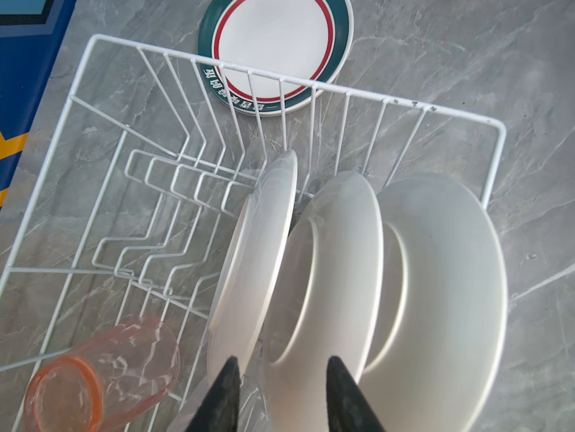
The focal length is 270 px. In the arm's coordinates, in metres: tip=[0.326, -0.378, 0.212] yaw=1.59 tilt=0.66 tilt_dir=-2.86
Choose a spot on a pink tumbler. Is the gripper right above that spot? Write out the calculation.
Pink tumbler: at (110, 379)
Where the gripper would land: (300, 336)
Gap right in the image ≈ -0.151 m
Gap up in the image ≈ -0.042 m
Image right, in the arm's axes = (cos(yaw), sin(yaw)) = (cos(1.59), sin(1.59)) = (-0.019, 1.000)
Image up, in the arm's axes = (-sin(yaw), cos(yaw)) = (-1.000, -0.019)
Move = gap right * image right + gap up * image up = -0.151 * (-0.019, 1.000) + (-0.042) * (-1.000, -0.019) = (0.045, -0.150) m
New position = tip + move = (0.326, -0.378) + (0.045, -0.150) = (0.371, -0.528) m
Distance to move = sqrt(0.045^2 + (-0.150)^2) = 0.157 m
Lined up (within 0.02 m)? 0.157 >= 0.02, so no
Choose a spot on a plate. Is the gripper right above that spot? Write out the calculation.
Plate: at (278, 30)
Where the gripper would land: (300, 336)
Gap right in the image ≈ -0.036 m
Gap up in the image ≈ 0.299 m
Image right, in the arm's axes = (cos(yaw), sin(yaw)) = (cos(1.59), sin(1.59)) = (-0.019, 1.000)
Image up, in the arm's axes = (-sin(yaw), cos(yaw)) = (-1.000, -0.019)
Move = gap right * image right + gap up * image up = -0.036 * (-0.019, 1.000) + 0.299 * (-1.000, -0.019) = (-0.298, -0.042) m
New position = tip + move = (0.326, -0.378) + (-0.298, -0.042) = (0.028, -0.420) m
Distance to move = sqrt((-0.298)^2 + (-0.042)^2) = 0.301 m
Lined up (within 0.02 m)? 0.301 >= 0.02, so no
